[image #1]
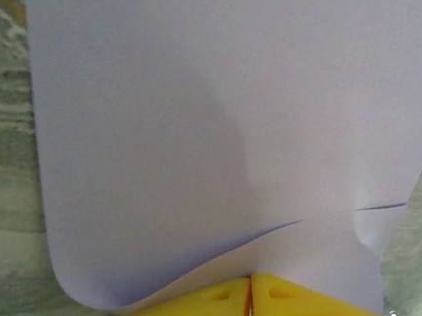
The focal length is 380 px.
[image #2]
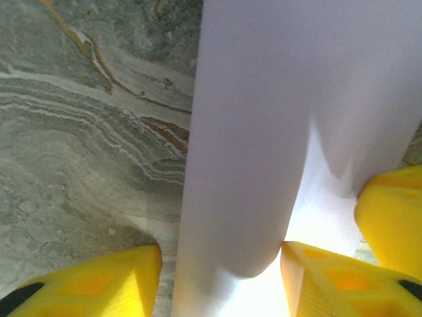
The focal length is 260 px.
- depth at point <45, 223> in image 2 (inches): 3.0
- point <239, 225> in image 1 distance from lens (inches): 3.2
